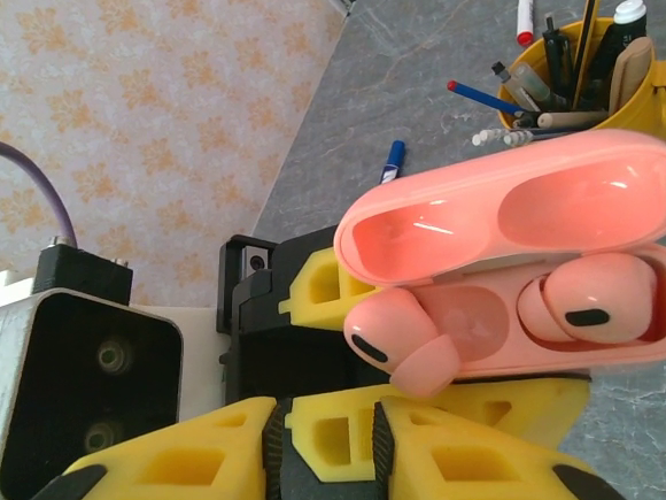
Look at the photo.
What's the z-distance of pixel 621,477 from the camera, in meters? 0.303 m from the camera.
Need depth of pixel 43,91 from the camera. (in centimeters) Estimated at 54.4 cm.
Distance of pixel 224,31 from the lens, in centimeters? Depth: 67.3 cm.
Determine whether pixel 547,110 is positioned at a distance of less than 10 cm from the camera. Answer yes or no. no
